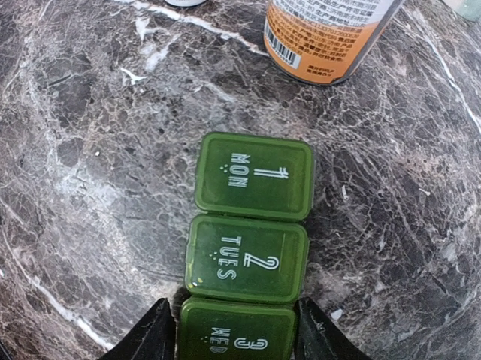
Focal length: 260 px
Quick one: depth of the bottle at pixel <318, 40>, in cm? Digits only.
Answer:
9
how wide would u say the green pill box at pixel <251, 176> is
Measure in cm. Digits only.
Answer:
3
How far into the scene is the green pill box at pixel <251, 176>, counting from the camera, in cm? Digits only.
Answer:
9
